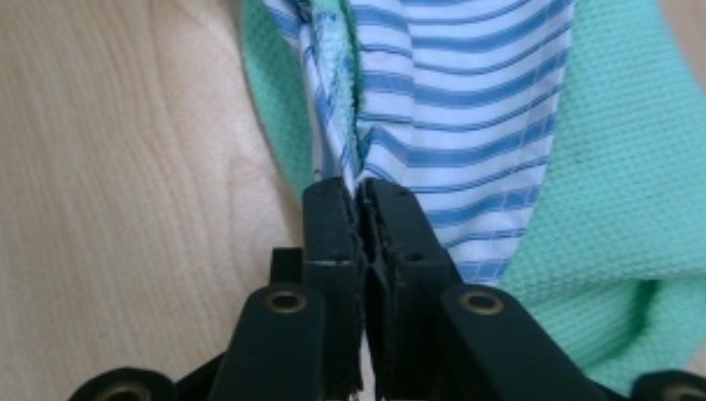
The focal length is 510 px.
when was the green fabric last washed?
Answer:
Can't tell from a photo.
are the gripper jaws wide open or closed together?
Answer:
The jaws are closed together, or very nearly so.
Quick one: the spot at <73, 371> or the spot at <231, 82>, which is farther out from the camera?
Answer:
spot at <231, 82>
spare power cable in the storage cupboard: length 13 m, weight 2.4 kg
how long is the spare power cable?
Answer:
The spare power cable is 13 m long.
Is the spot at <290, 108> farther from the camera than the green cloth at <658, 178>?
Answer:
No
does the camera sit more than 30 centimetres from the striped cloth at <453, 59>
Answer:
No
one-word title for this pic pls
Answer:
Fabrics
